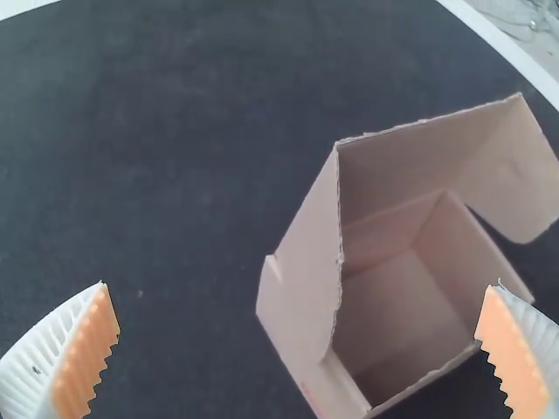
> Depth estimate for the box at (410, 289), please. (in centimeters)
Roughly 43.5 centimeters.
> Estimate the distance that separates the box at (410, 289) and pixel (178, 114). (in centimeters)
I get 31.5 centimeters.
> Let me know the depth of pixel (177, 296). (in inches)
It's roughly 15.3 inches from the lens.
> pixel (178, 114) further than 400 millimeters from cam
yes
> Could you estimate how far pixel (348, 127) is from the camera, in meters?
It's roughly 0.559 meters from the lens.
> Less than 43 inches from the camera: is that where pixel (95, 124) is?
yes
